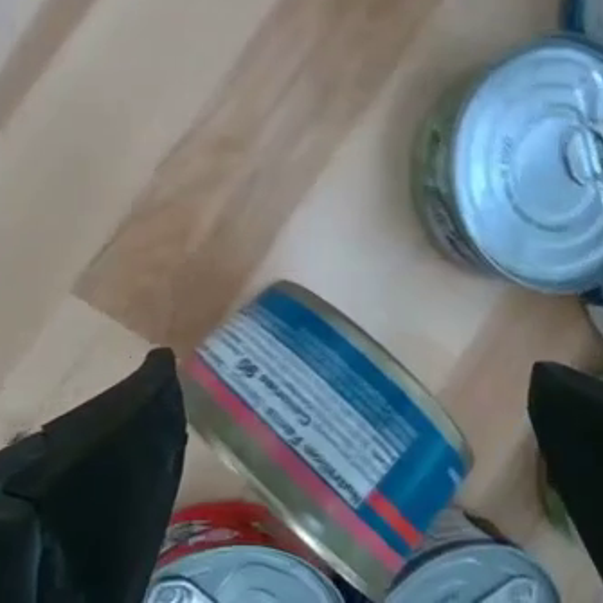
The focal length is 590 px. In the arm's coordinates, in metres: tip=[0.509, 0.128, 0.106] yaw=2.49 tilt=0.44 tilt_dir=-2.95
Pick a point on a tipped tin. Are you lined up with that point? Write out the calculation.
Tipped tin: at (332, 425)
Going straight down, the gripper lands at: (322, 358)
Error right in the image ~ 0.000 m
Error up in the image ~ -0.015 m
Image right, in the arm's axes = (cos(yaw), sin(yaw)) = (cos(2.49), sin(2.49)) = (-0.795, 0.606)
Image up, in the arm's axes = (-sin(yaw), cos(yaw)) = (-0.606, -0.795)
Move = error right * image right + error up * image up = 0.000 * (-0.795, 0.606) + (-0.015) * (-0.606, -0.795) = (0.009, 0.012) m
Goal = tip + move = (0.509, 0.128) + (0.009, 0.012) = (0.518, 0.140) m
Distance to move = sqrt(0.009**2 + 0.012**2) = 0.015 m
Lined up (within 0.02 m)? 0.015 < 0.02, so yes
